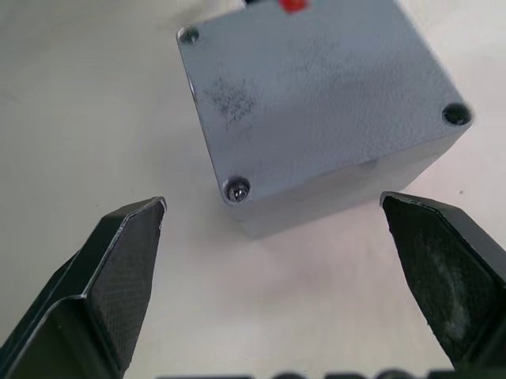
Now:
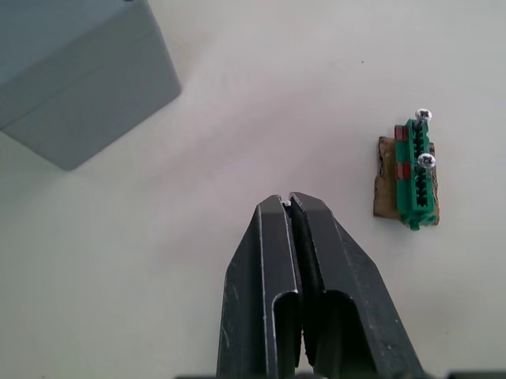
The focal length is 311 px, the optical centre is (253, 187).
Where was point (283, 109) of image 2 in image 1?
out of view
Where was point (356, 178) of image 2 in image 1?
out of view
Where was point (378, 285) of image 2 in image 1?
on the gripper
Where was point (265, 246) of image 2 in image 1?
on the gripper
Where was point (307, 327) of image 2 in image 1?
on the gripper
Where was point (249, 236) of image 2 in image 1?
on the gripper
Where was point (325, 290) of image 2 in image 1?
on the gripper
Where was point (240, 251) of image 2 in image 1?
on the gripper
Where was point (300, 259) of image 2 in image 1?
on the gripper
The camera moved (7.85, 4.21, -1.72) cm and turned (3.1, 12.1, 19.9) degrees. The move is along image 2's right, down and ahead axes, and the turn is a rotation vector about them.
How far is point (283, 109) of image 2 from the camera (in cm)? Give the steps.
In image 1: out of view, so can't triangulate
Estimated depth ≈ 15.0 cm
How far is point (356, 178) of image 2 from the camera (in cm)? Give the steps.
In image 1: out of view, so can't triangulate
Estimated depth ≈ 13.4 cm
